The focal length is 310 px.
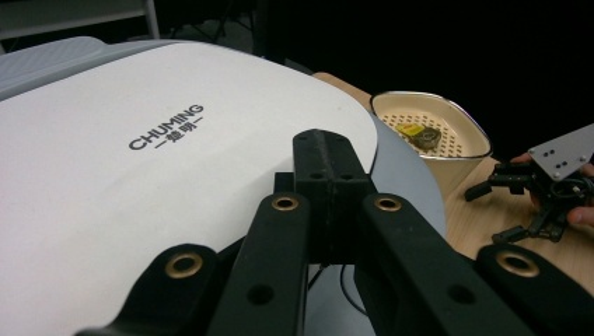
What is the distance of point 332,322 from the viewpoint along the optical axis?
0.09 metres

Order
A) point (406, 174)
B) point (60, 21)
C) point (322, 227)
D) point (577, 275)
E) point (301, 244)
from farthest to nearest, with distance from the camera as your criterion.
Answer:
point (60, 21) > point (577, 275) > point (406, 174) > point (322, 227) > point (301, 244)

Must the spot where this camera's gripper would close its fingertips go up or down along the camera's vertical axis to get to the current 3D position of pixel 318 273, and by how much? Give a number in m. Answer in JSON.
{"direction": "down", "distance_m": 0.027}

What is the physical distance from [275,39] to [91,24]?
1.17 metres

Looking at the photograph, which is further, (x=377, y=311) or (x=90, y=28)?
(x=90, y=28)

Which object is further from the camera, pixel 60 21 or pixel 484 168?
pixel 60 21

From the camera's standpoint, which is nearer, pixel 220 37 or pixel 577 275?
pixel 577 275

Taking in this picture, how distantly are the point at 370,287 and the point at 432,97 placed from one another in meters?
0.42

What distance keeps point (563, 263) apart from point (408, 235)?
0.51 m

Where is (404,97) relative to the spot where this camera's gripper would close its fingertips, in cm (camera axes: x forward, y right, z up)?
(32.5, 14.4, 10.4)

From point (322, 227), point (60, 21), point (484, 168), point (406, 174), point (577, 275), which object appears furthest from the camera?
point (60, 21)

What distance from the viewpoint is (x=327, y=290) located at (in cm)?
8.8

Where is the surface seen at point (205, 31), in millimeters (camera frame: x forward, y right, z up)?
(2214, -673, 1001)

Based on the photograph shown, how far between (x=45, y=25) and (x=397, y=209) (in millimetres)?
2070

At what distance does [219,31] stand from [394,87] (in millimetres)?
1243

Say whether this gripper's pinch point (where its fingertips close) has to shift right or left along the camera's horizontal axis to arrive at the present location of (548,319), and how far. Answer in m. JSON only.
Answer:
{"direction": "right", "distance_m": 0.029}

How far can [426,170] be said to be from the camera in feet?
0.46

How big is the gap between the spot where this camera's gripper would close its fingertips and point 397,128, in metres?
0.33

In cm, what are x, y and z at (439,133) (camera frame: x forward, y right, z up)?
(39.1, 18.3, 4.5)

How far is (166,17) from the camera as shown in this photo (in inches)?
80.21

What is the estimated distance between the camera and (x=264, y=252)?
2.36 inches

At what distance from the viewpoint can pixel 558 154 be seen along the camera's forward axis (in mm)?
377

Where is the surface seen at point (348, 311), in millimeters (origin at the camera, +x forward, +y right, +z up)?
(88, 15, -42)

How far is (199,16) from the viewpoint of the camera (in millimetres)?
2145

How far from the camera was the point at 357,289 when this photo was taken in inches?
3.39

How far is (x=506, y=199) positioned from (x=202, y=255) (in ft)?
1.87

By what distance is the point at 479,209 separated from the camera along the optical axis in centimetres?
47.4
